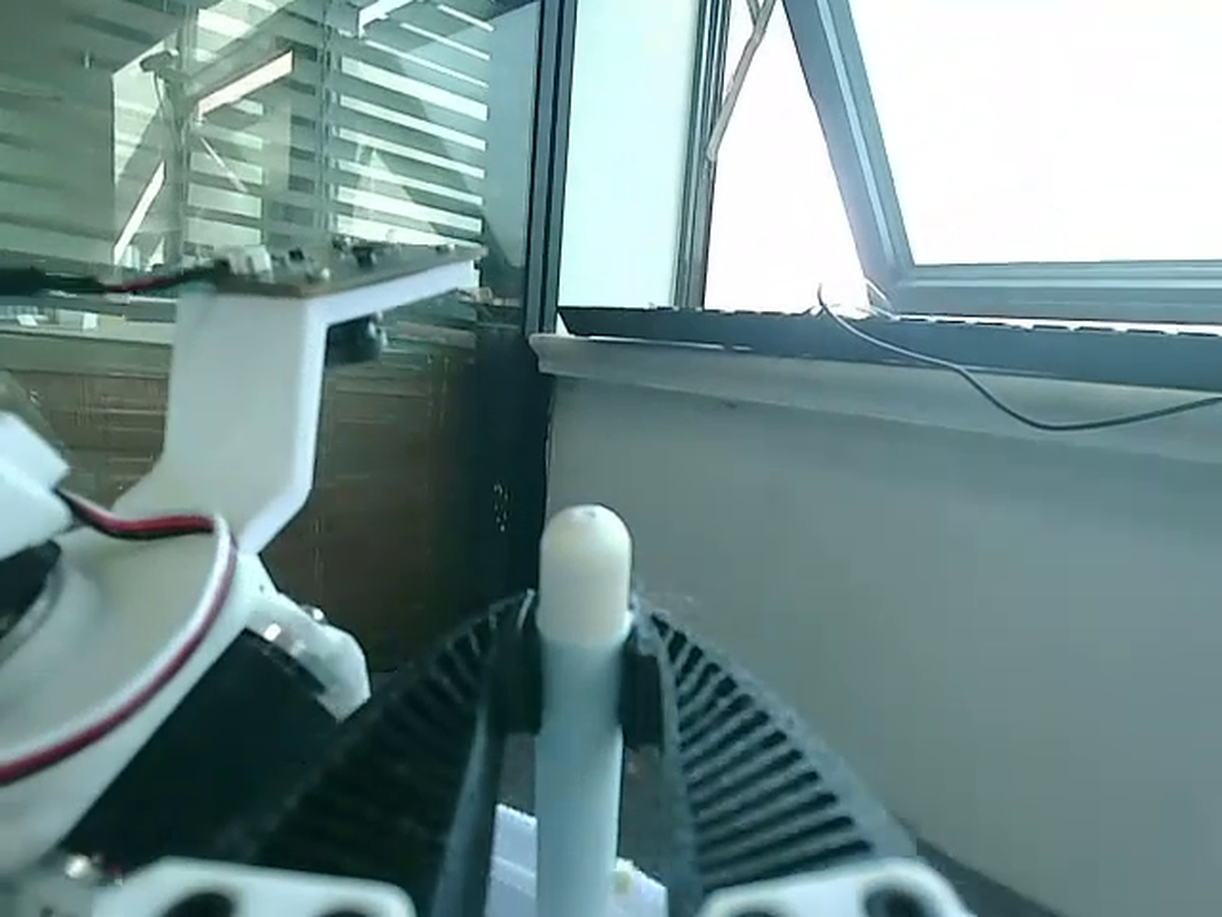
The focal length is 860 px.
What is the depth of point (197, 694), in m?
0.11
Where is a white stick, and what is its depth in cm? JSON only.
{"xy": [587, 545], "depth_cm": 12.0}
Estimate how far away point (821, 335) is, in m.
0.49
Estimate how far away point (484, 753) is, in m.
0.10
